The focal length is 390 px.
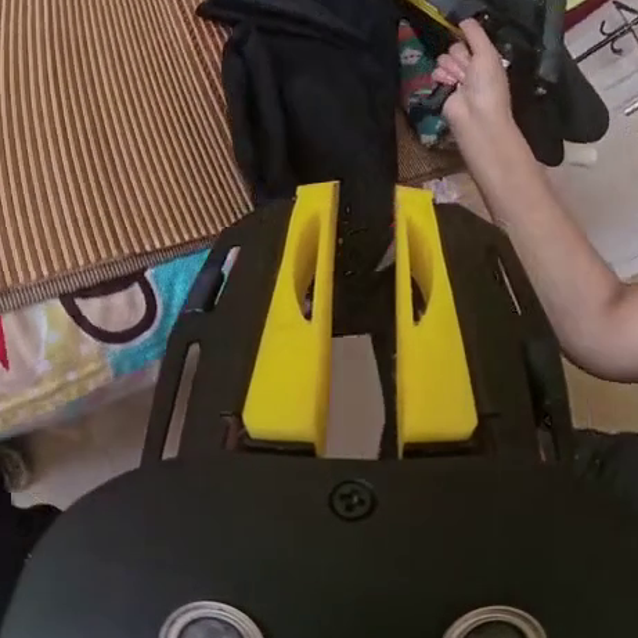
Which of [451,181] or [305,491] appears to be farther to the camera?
[451,181]

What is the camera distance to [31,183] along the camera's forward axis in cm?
33.6

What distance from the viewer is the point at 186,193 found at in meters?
0.446

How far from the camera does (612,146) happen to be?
2.515 metres

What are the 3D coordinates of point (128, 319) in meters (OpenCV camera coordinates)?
(-0.200, 0.009, 0.396)

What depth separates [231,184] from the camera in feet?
1.603

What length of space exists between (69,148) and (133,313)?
7.68 inches

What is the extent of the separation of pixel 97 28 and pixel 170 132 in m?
0.201

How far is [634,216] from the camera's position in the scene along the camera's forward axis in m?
2.732

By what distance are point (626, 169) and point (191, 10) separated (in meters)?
3.659

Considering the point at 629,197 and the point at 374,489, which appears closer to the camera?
the point at 374,489

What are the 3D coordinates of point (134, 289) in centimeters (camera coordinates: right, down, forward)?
(-19.4, -2.1, 39.5)

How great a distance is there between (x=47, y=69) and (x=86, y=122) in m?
0.094

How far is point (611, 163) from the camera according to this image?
103.19 inches

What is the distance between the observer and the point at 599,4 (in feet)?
6.064

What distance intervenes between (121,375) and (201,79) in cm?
41.7

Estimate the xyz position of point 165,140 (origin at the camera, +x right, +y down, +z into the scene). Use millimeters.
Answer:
(-202, -212, 443)

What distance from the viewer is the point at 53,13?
35.5 cm

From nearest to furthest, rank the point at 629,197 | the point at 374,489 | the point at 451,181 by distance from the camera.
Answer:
the point at 374,489, the point at 451,181, the point at 629,197

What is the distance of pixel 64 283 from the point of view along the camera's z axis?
1.130 ft

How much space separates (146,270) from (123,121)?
0.632 ft

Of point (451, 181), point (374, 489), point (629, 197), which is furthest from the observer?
point (629, 197)
